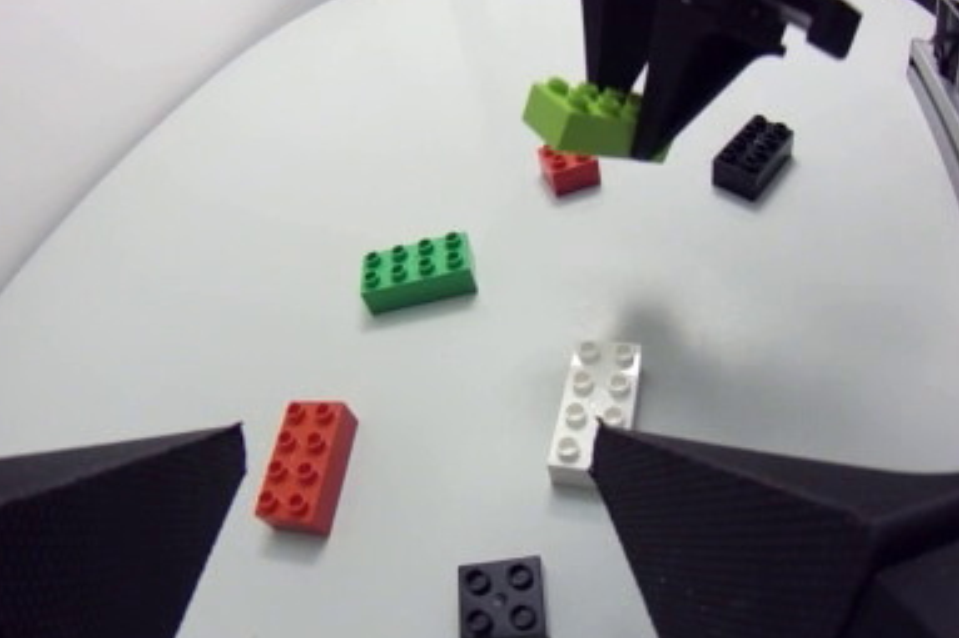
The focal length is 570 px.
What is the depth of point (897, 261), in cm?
22.9
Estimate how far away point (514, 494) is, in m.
0.23
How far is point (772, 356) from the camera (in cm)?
22.7
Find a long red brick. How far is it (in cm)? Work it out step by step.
Pixel: (306, 466)
Edge pixels: (270, 455), (343, 474)
Size in the image = √((343 − 270)² + (474 − 455)²) = 75 px
Physical size ≈ 3.5 cm
Distance = focal length × physical size ÷ size in the image = 570 × 3.5 ÷ 75 = 26.6 cm
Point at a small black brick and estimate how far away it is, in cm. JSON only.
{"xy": [502, 601], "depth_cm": 18.2}
